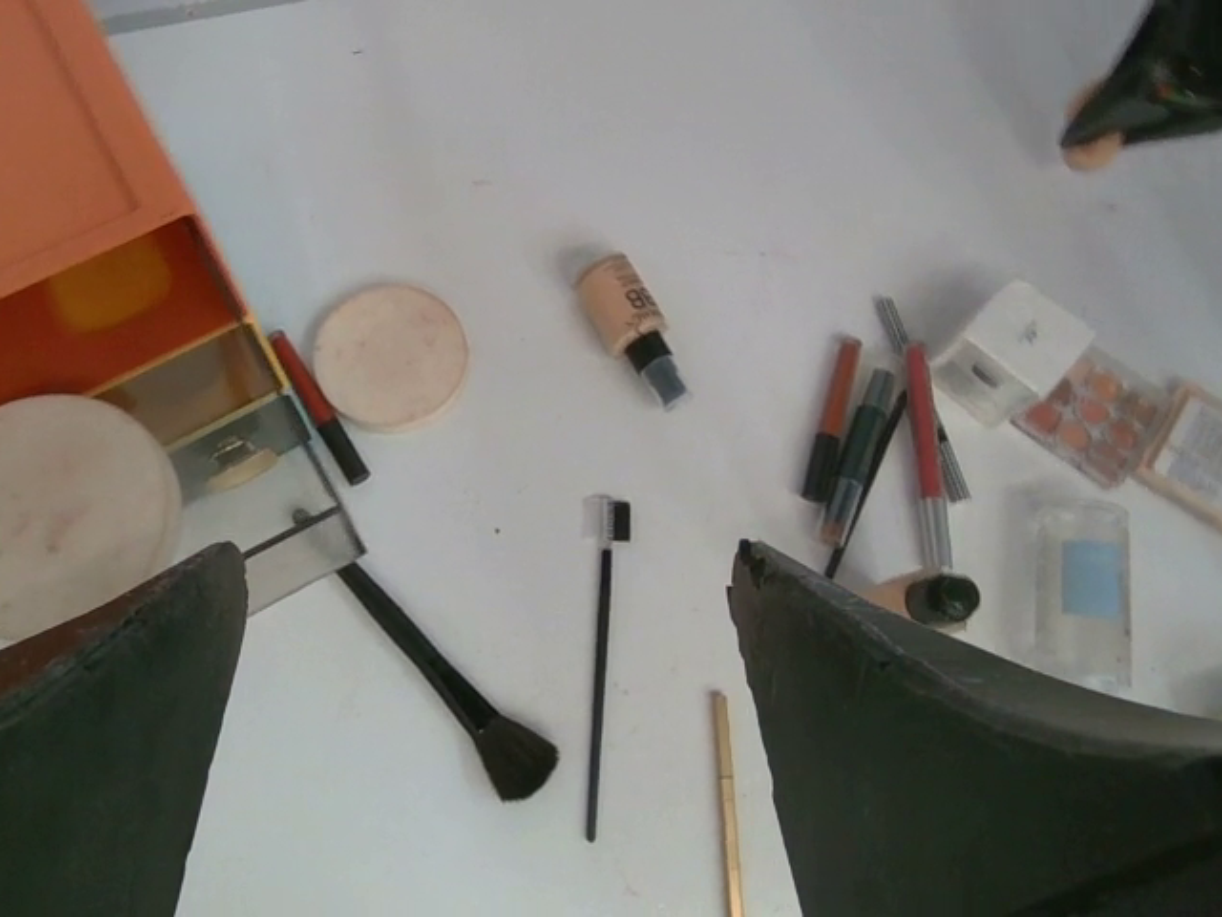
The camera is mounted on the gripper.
Sweeping a sheet leftward across the whole view, which ends up covered first: the palette or the round compact?
Answer: The palette
Seen from the camera, in which direction would pushing the round compact sideways never bring it nearer to the palette: left or right?
Answer: Left
